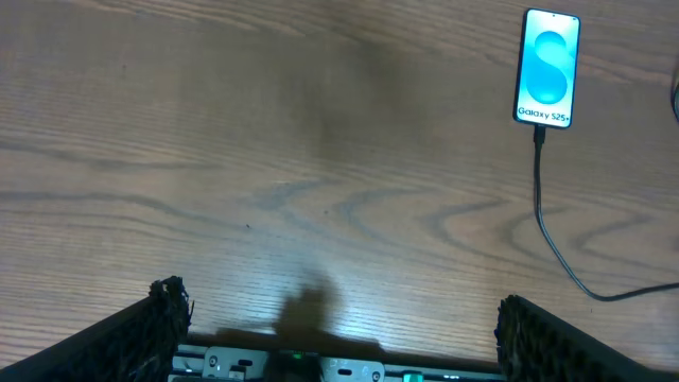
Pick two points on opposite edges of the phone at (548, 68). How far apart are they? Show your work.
Actual size ≈ 7.5 cm
Edge pixels: (519, 65), (575, 71)
Size in pixels = sqrt((575 - 519)^2 + (71 - 65)^2) = 56 px
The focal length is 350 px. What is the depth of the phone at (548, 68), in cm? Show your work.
Distance from the camera = focal length * actual size / size in pixels = 350 * 7.5 / 56 = 46.9 cm
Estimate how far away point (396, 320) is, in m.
0.41
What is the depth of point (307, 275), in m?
0.41
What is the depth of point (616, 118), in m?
0.46
